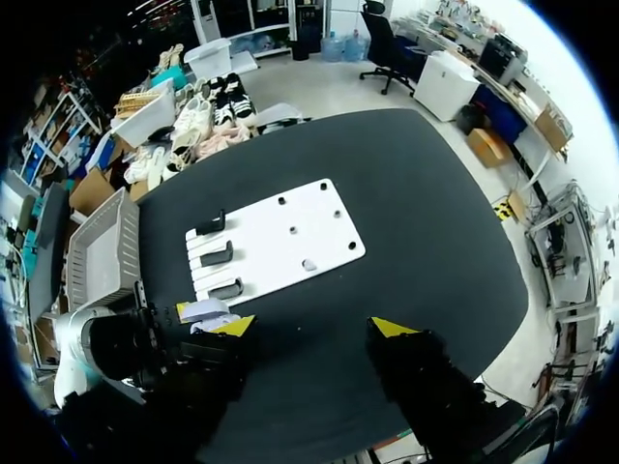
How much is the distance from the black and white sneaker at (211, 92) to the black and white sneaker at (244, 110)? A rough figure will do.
Approx. 380 millimeters
